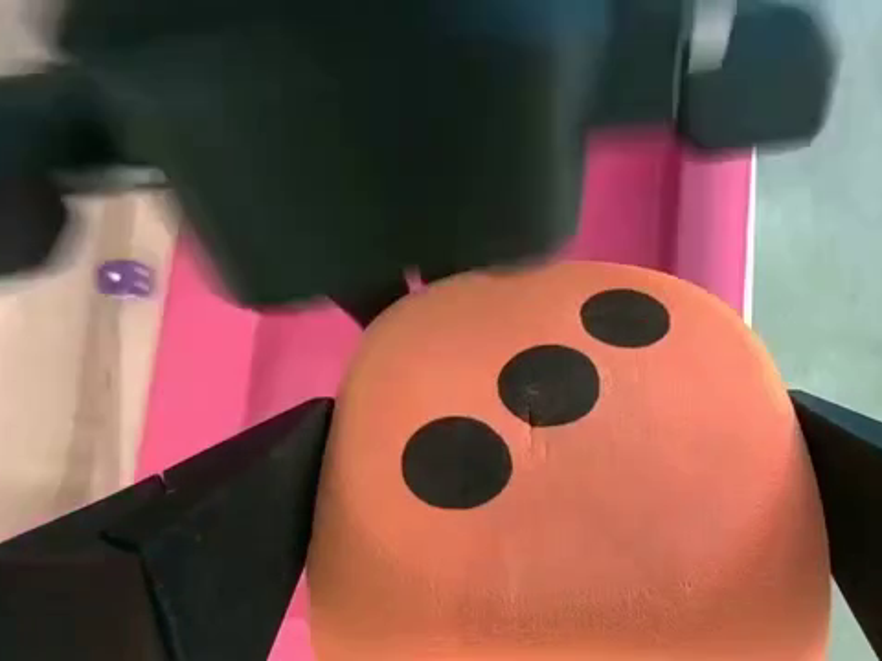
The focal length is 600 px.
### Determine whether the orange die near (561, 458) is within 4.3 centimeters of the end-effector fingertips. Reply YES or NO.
YES

